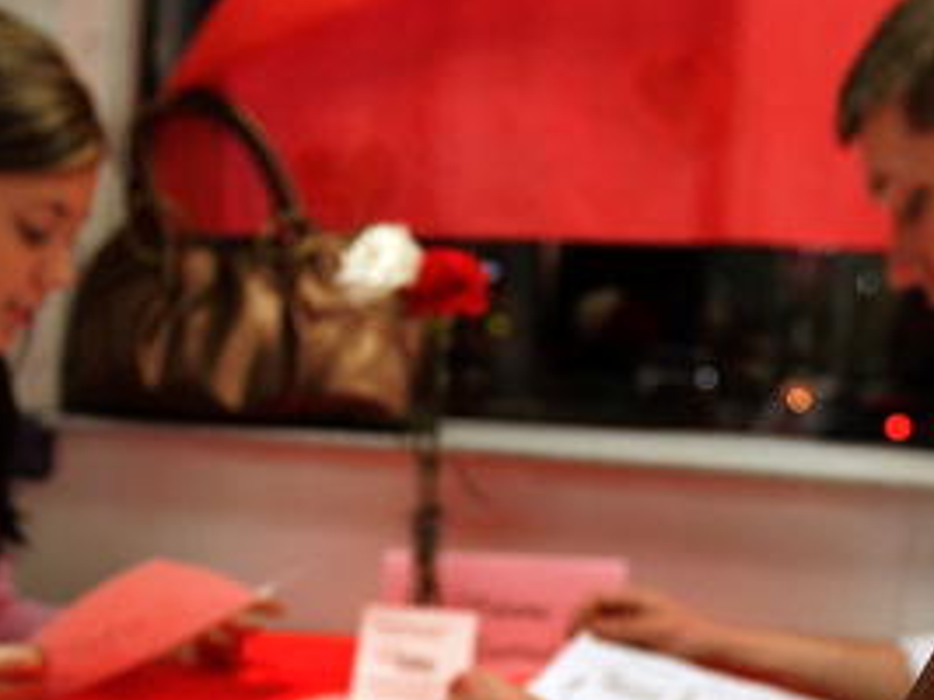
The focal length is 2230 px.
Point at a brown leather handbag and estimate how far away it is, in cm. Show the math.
Location: (229, 306)
Endpoints: (99, 246), (411, 397)
Size in the image = √((411 - 99)² + (397 - 246)²) = 347 px
Real size ≈ 30.5 cm
Distance = focal length · real size / size in the image = 2230 · 30.5 / 347 = 196.0 cm
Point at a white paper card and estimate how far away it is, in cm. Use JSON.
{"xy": [673, 698], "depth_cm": 152.5}
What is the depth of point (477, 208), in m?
2.006
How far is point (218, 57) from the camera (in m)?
1.991
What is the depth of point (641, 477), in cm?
195.2
